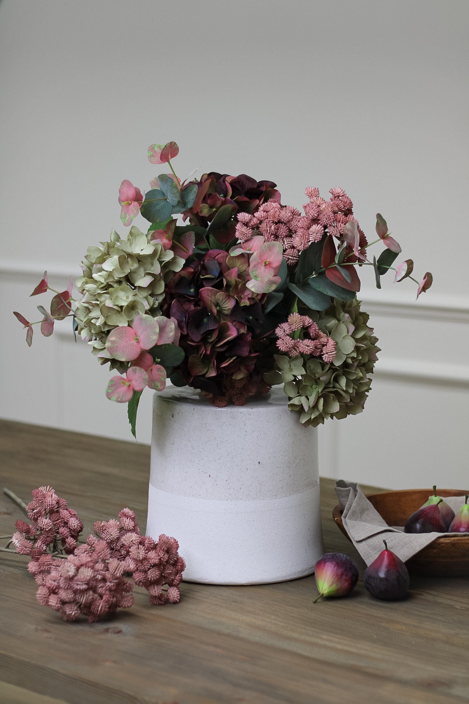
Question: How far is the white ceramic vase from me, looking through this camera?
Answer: 47.2 in

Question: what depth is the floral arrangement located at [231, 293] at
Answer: 45.5 in

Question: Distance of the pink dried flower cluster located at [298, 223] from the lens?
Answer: 45.9 in

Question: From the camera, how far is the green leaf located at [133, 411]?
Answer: 46.5 in

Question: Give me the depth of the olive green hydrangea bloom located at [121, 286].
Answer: 45.2 in

